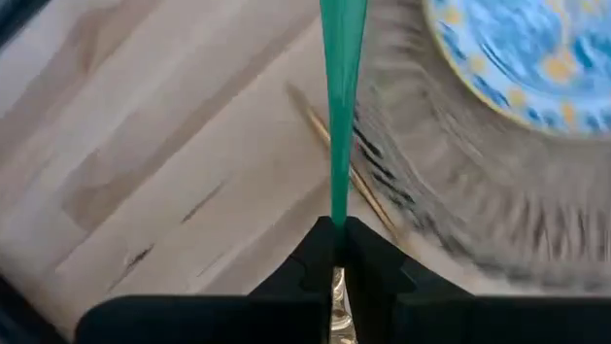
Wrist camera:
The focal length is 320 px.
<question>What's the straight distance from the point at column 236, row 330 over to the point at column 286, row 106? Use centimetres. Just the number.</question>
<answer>20.4</answer>
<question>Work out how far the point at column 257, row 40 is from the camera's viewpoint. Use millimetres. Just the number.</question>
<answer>225</answer>
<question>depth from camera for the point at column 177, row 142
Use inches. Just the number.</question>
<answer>9.0</answer>
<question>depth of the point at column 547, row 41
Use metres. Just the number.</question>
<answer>0.213</answer>
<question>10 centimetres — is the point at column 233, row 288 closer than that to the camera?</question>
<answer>No</answer>
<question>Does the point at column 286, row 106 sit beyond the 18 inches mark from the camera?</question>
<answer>No</answer>
